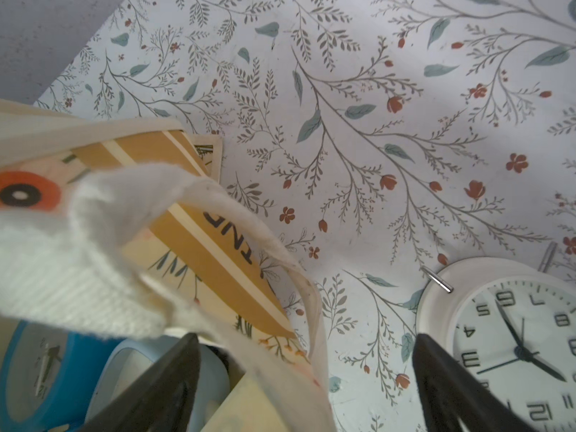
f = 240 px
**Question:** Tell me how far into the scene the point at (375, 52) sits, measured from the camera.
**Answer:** 0.247 m

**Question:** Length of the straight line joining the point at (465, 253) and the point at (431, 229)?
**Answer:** 0.033 m

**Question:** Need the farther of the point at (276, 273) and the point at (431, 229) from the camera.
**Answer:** The point at (276, 273)

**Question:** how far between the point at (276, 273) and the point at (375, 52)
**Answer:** 0.241 m

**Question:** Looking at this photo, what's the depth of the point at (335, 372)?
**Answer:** 0.224 m

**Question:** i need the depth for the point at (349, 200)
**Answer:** 0.238 m

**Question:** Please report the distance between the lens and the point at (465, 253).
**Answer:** 0.201 m

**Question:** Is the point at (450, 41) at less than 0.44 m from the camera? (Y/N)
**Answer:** Y

